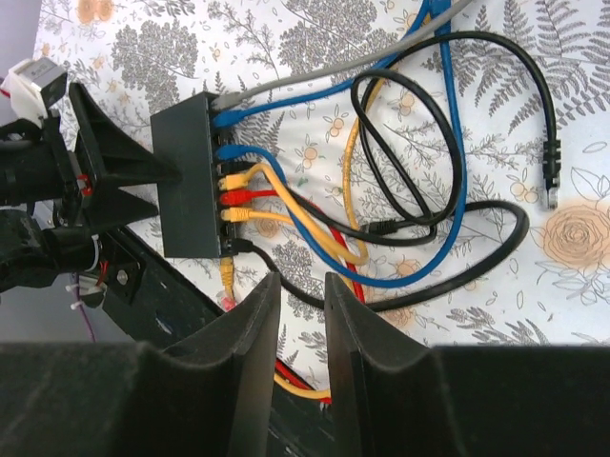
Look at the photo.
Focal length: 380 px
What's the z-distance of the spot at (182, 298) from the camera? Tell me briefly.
Approximately 447 millimetres.
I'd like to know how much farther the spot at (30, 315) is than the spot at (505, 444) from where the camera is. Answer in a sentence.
The gap is 598 millimetres.
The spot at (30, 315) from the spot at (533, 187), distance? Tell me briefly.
Looks like 744 millimetres.
